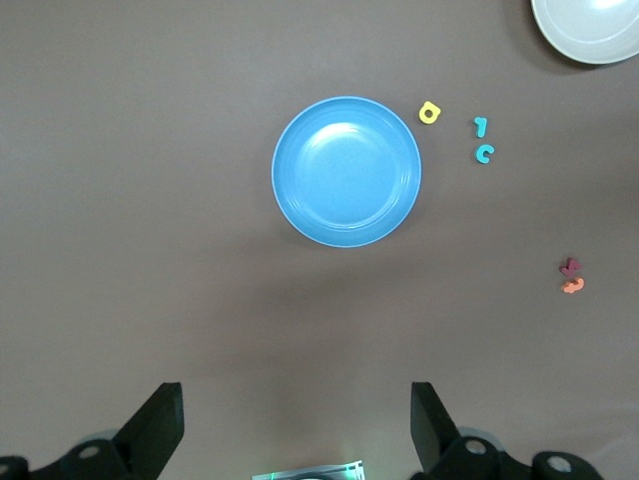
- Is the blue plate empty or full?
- The blue plate is empty.
- Can you tell if the spot at [517, 367] is closer to the camera than the spot at [63, 65]? (Y/N)
- N
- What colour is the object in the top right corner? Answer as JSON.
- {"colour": "white"}
- what is distance of the blue plate @ [346, 171] to the camera
- Its depth is about 52.8 centimetres.
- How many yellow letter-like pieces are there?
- There is one yellow letter-like piece.
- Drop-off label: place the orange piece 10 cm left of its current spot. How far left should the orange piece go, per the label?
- The label says it should go 10 cm left.
